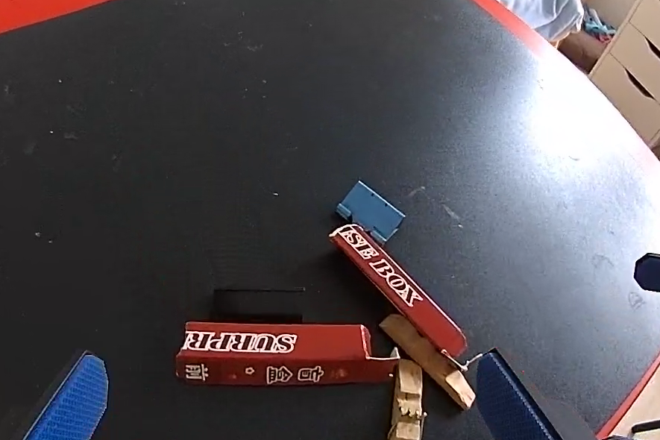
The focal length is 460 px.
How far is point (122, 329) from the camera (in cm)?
19.2
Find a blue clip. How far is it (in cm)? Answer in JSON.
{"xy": [362, 206], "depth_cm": 24.1}
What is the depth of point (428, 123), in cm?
30.4
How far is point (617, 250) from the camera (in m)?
0.273
